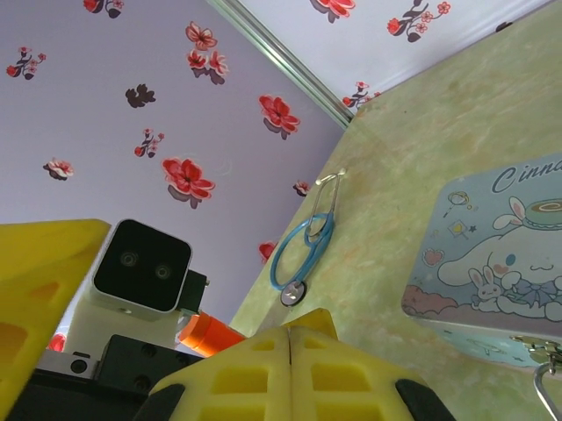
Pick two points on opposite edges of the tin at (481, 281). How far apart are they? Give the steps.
Actual size ~ 13.8 cm
Opposite edges: (481, 174), (481, 359)
Size in pixels = 359 - 174 = 185 px
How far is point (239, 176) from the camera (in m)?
0.774
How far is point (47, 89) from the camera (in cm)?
62.2
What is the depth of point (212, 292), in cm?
72.4
